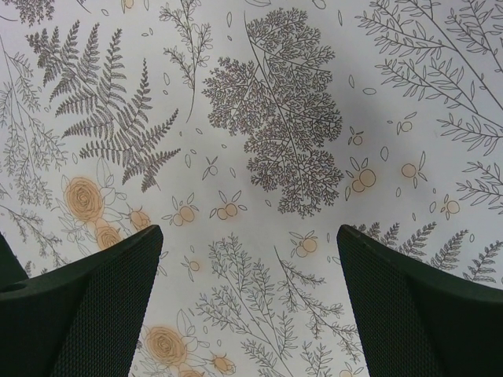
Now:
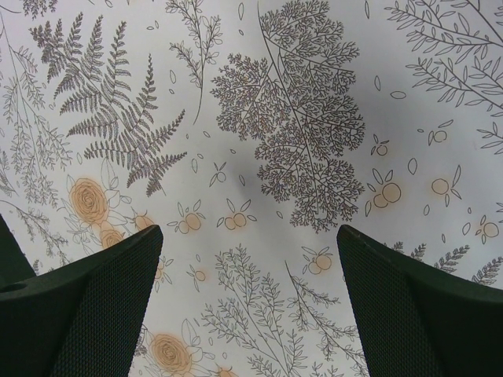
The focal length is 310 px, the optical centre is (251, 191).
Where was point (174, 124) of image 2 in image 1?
[168, 123]
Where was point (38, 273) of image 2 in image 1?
[30, 275]
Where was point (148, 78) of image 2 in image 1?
[142, 81]
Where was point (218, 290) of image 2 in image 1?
[212, 278]
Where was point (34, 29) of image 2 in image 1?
[30, 36]
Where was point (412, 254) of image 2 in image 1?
[387, 233]
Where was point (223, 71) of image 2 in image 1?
[214, 73]
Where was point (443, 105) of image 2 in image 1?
[408, 99]
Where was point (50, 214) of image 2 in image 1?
[44, 214]
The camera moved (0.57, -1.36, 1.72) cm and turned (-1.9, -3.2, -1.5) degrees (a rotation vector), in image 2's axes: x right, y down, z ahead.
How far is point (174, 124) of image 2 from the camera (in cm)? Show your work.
Match in image 1: (168, 123)
Lens distortion: small
With the camera's turn undone = (168, 123) rotated by (1.9, 3.2, 1.5) degrees = (188, 111)
Shift in x = 188 - 174 = 14 px
Pixels from centre = 188 - 251 = -63 px
Depth = (focal length * move right - pixels from centre * move ahead) / shift = (310 * 0.57 - (-63) * 1.72) / 14 = (176.7 - (-108.36)) / 14 = 285.06 / 14 = 20.4 cm
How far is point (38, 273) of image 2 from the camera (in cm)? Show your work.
Match in image 1: (30, 275)
Lens distortion: small
With the camera's turn undone = (30, 275) rotated by (1.9, 3.2, 1.5) degrees = (55, 256)
Shift in x = 55 - 38 = 17 px
Pixels from centre = 55 - 251 = -196 px
Depth = (focal length * move right - pixels from centre * move ahead) / shift = (310 * 0.57 - (-196) * 1.72) / 17 = (176.7 - (-337.12)) / 17 = 513.82 / 17 = 30.2 cm
